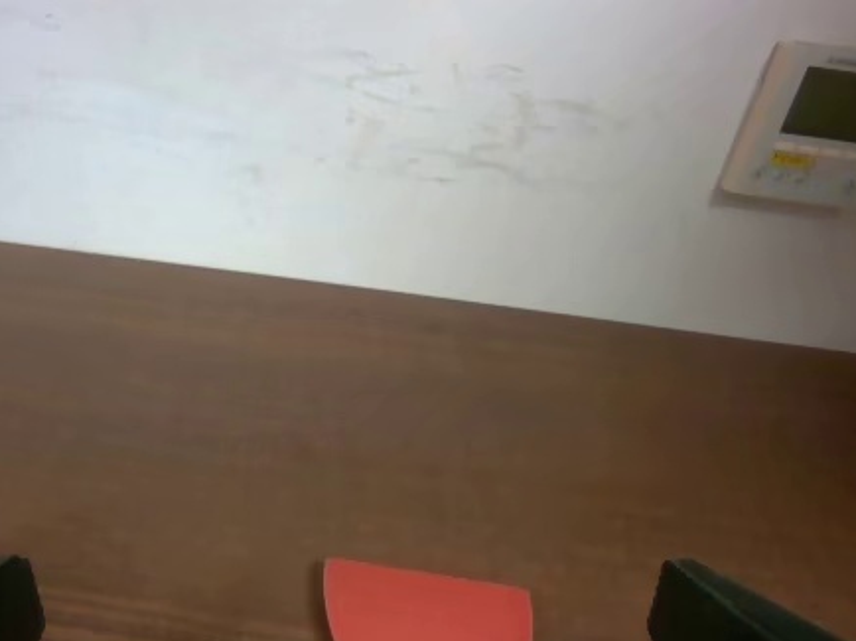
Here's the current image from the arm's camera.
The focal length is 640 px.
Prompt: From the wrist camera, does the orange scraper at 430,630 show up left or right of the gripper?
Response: Right.

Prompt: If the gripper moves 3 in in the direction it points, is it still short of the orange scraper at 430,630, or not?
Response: Yes.

